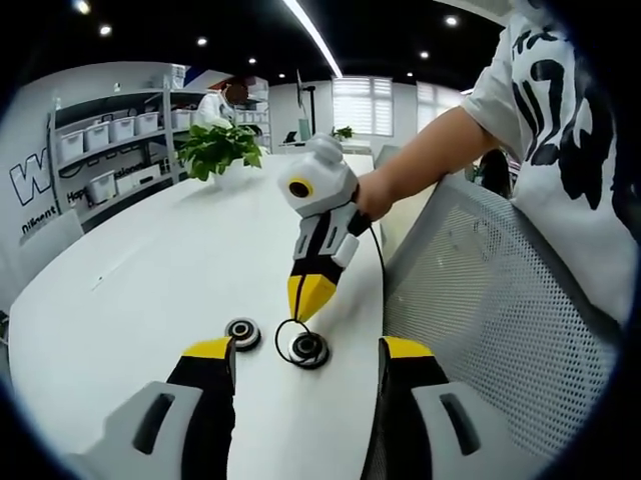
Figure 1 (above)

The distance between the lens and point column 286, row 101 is 455.7 centimeters.
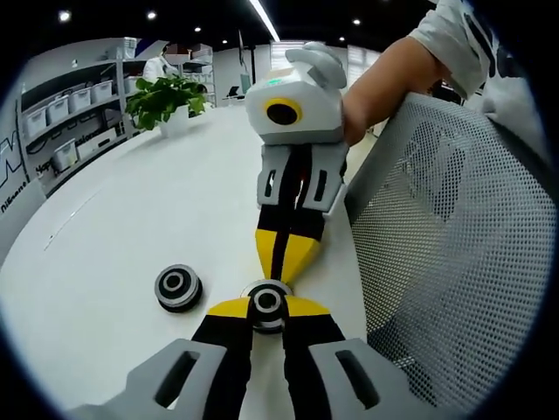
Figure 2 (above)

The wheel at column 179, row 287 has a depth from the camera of 12.6 centimeters.
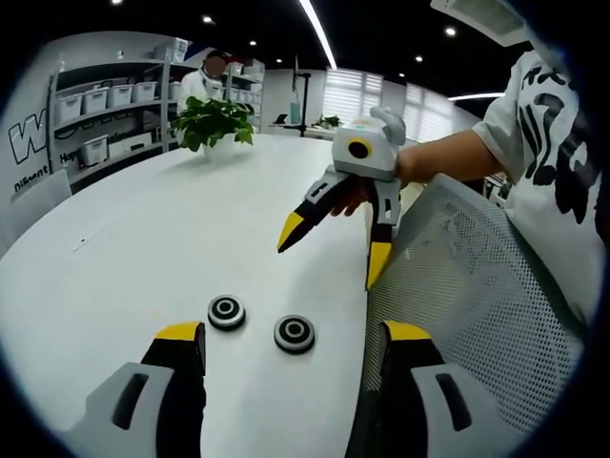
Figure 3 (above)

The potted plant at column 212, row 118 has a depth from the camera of 64.2 centimeters.
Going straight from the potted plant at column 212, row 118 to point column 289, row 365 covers 81.5 centimeters.
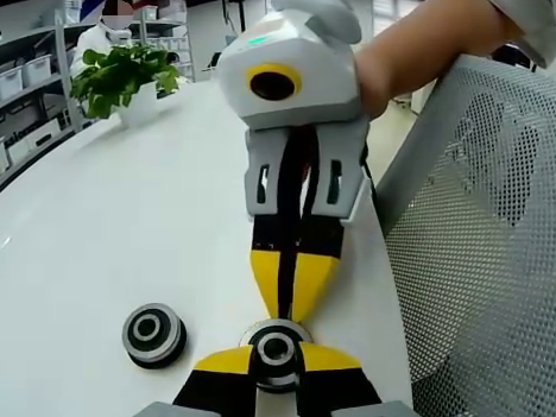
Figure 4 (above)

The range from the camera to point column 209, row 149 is 40.7 centimeters.
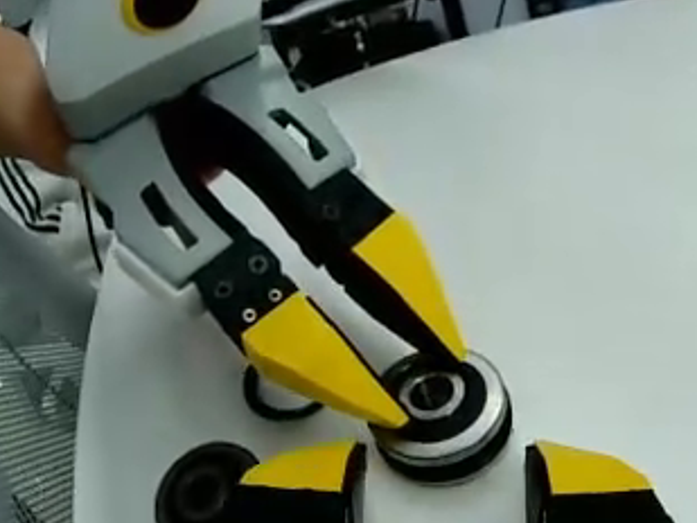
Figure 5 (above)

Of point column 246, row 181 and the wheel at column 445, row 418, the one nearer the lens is the wheel at column 445, row 418.
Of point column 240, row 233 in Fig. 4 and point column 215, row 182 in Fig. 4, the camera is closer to point column 240, row 233 in Fig. 4.
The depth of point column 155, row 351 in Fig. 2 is 9.4 centimeters.
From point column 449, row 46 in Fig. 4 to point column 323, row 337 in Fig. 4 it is 28.5 centimeters.
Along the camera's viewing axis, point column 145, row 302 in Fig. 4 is 16.5 centimeters out.
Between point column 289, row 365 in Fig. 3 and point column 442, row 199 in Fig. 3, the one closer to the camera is point column 289, row 365 in Fig. 3.
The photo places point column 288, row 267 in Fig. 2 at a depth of 14.3 centimeters.
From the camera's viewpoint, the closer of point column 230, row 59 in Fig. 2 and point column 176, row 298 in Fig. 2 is point column 176, row 298 in Fig. 2.
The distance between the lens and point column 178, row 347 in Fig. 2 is 4.9 centimeters.
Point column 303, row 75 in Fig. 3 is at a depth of 163.5 centimeters.
